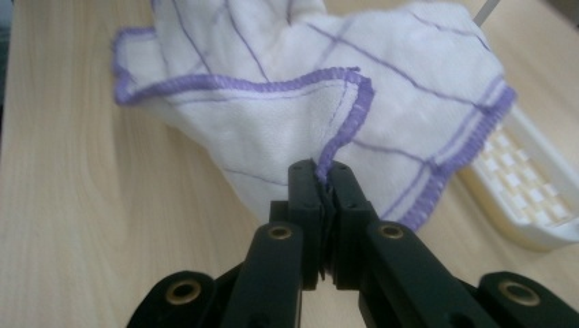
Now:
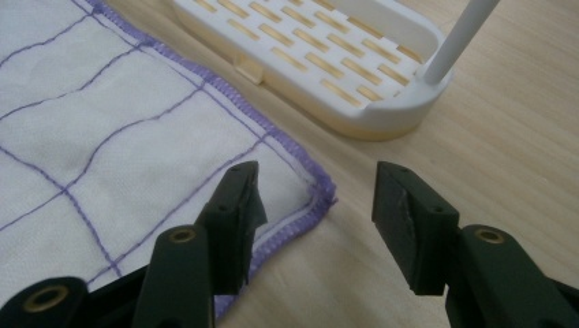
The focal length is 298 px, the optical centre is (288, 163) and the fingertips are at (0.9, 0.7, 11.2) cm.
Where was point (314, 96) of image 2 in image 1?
[494, 200]
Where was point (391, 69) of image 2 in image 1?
[548, 206]
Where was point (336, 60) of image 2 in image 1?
[513, 184]
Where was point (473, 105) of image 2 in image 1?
out of view
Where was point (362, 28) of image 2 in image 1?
[535, 171]
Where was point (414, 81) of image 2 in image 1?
[563, 222]
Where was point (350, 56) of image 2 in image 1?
[522, 185]
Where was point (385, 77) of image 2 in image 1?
[543, 209]
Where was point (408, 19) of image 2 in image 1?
[575, 183]
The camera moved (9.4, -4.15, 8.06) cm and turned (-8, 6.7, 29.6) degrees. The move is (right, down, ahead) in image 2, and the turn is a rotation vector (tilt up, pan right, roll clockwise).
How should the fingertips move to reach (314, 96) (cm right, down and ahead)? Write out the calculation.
Match in image 1: (494, 200)
Lens distortion: small
Without the rotation = (494, 200) rotated by (8, -6.7, -29.6) degrees = (432, 67)
Shift in x = 432 - 314 = 118 px
Pixels from centre = 432 - 288 = 144 px
Depth = (focal length * move right - pixels from centre * move ahead) / shift = (298 * 9.4 - 144 * 8.06) / 118 = (2801.2 - 1160.64) / 118 = 1640.56 / 118 = 13.9 cm
Right of the camera = (x - centre x) * depth / focal length = (314 - 288) * 13.9 / 298 = 1.2 cm
Down from the camera = (y - centre y) * depth / focal length = (96 - 163) * 13.9 / 298 = -3.1 cm
From the fingertips = (right, down, depth) - fingertips = (1.2, -3.1, 13.9) - (0.9, 0.7, 11.2) = (0.3, -3.8, 2.7) cm
If I closed now, would that point be between the fingertips? no
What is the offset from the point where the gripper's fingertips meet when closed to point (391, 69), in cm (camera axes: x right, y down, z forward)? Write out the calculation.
Match in image 1: (548, 206)
Lens distortion: small
Without the rotation = (548, 206) rotated by (8, -6.7, -29.6) degrees = (476, 48)
Shift in x = 476 - 391 = 85 px
Pixels from centre = 476 - 288 = 188 px
Depth = (focal length * move right - pixels from centre * move ahead) / shift = (298 * 9.4 - 188 * 8.06) / 85 = (2801.2 - 1515.28) / 85 = 1285.92 / 85 = 15.1 cm
Right of the camera = (x - centre x) * depth / focal length = (391 - 288) * 15.1 / 298 = 5.2 cm
Down from the camera = (y - centre y) * depth / focal length = (69 - 163) * 15.1 / 298 = -4.8 cm
From the fingertips = (right, down, depth) - fingertips = (5.2, -4.8, 15.1) - (0.9, 0.7, 11.2) = (4.3, -5.5, 3.9) cm
If I closed now, would that point be between the fingertips? no
